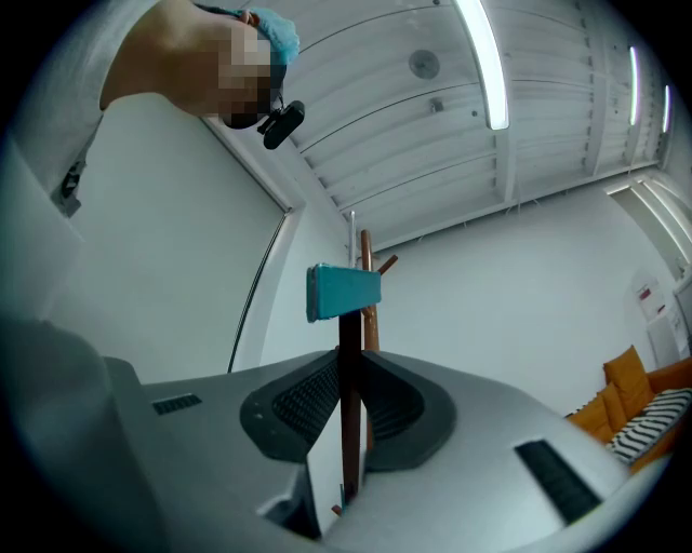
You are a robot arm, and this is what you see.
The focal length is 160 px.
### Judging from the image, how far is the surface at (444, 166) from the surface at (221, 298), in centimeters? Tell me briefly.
About 214.9cm.

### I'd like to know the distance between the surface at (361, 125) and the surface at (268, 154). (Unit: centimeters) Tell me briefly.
Around 82.5cm, point to point.

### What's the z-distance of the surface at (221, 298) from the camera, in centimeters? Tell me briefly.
About 74.3cm.

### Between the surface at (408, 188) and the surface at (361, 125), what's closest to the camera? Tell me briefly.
It looks like the surface at (361, 125) is nearer.

